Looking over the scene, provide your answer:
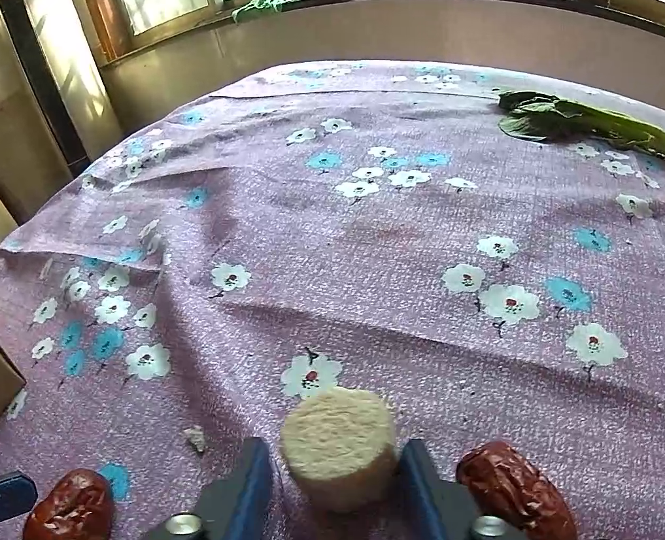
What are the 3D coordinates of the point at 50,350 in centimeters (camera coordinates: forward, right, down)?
(19.9, -17.4, 4.1)

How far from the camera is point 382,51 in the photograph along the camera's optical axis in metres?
1.102

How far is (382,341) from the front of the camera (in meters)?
0.157

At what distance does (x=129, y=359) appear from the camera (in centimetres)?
17.6

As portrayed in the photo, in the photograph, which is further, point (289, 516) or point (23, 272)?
point (23, 272)

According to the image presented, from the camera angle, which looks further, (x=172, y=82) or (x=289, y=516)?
(x=172, y=82)

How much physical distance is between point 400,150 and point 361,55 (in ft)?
3.403

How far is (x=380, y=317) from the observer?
0.546ft

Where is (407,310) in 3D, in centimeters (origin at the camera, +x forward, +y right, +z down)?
(16.8, 3.2, 1.7)

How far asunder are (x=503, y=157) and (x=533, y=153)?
2.9 cm

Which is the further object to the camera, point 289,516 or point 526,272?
point 526,272

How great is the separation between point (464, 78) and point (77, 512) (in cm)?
52.1

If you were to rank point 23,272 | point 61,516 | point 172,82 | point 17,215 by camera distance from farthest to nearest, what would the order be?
1. point 172,82
2. point 17,215
3. point 23,272
4. point 61,516

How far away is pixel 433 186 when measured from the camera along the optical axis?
0.243 metres

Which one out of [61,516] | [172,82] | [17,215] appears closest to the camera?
[61,516]

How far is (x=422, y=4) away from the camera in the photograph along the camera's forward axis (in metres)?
0.945

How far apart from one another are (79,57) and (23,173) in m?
0.636

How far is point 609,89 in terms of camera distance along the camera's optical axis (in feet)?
2.648

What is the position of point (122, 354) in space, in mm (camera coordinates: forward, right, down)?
(180, -106, 39)

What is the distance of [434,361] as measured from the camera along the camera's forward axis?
0.480 feet

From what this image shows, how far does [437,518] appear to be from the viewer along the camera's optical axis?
2.82 inches

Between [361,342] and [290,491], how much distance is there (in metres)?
0.066

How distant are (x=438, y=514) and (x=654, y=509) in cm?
8.8
